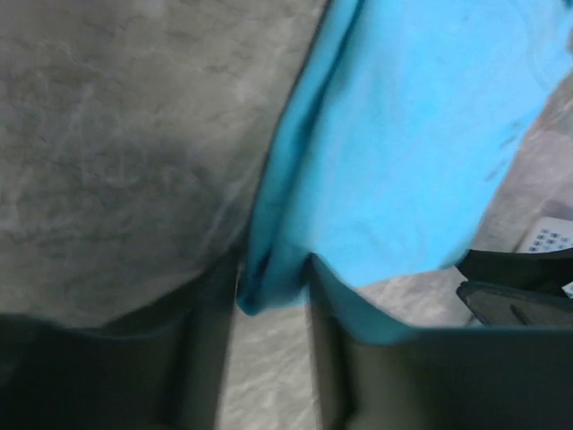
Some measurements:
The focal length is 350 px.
Tell me: the spot at pixel (414, 287) or the spot at pixel (542, 380), which is nearer the camera?
Between the spot at pixel (414, 287) and the spot at pixel (542, 380), the one that comes first in depth is the spot at pixel (542, 380).
What is the distance between the camera and the spot at pixel (262, 212)?
The depth of the spot at pixel (262, 212) is 14.3 cm.
What's the range from the camera to the spot at pixel (502, 59)?
The spot at pixel (502, 59) has a depth from the camera of 18.4 cm.
